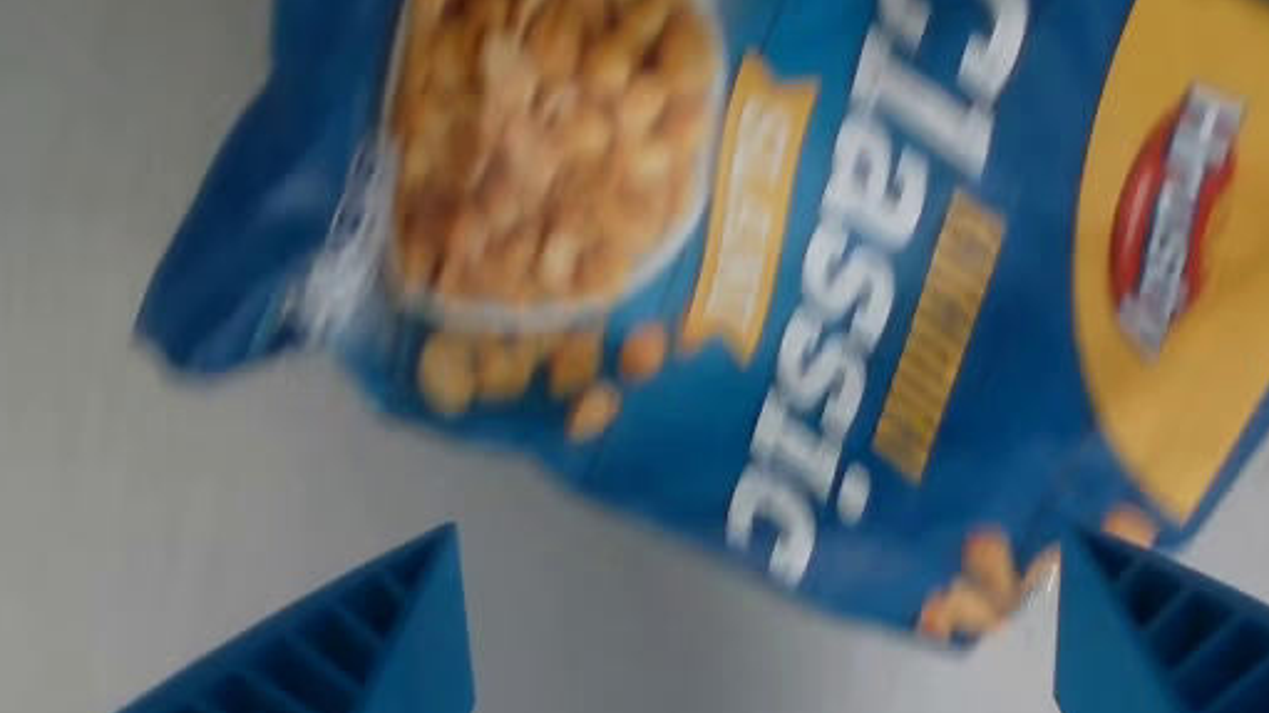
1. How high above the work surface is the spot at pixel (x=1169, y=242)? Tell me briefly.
Its height is 2.8 cm.
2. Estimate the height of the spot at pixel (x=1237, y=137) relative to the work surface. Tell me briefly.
Its height is 2.9 cm.
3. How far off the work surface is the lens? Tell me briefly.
It's 30.9 cm up.
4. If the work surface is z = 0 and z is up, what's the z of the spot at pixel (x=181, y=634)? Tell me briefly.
It's 0.0 cm up.
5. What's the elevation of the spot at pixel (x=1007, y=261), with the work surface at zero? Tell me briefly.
Its height is 2.2 cm.
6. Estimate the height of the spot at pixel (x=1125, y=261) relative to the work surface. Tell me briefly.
Its height is 2.7 cm.
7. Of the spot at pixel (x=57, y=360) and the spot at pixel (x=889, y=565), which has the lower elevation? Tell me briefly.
It's the spot at pixel (x=57, y=360).
